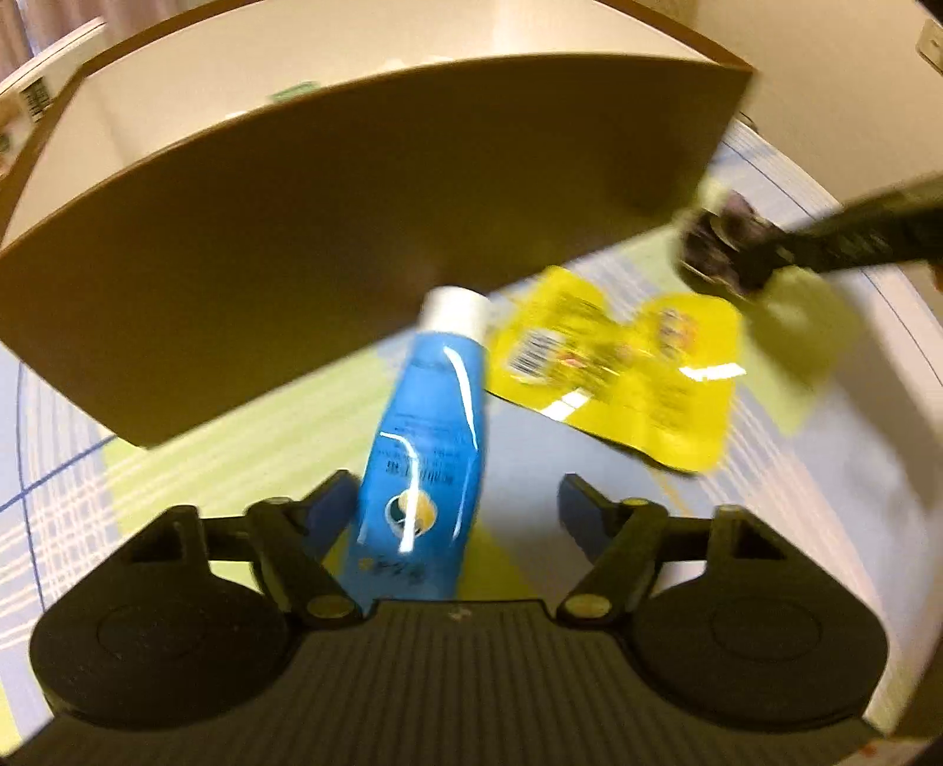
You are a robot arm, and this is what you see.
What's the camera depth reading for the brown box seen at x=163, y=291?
It's 10.8 cm away.
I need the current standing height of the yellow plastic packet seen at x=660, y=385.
It's 3.0 cm tall.
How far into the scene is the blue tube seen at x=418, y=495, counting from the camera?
13.8 cm.
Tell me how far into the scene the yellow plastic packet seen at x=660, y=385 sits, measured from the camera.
It's 16.3 cm away.
